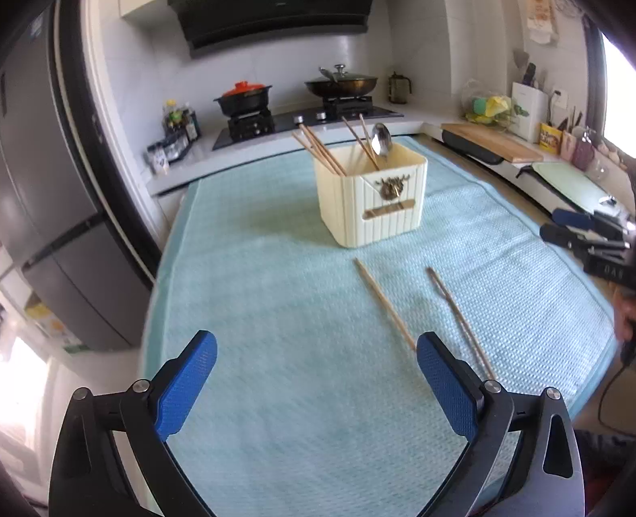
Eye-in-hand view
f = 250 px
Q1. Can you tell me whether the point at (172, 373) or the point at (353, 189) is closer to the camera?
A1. The point at (172, 373)

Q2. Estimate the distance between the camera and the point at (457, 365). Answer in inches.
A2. 3.0 in

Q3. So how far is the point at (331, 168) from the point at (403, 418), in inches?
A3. 14.5 in

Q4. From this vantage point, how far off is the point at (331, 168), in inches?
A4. 15.5 in

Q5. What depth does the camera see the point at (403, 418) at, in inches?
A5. 8.0 in

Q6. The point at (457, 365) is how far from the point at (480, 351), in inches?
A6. 8.7 in

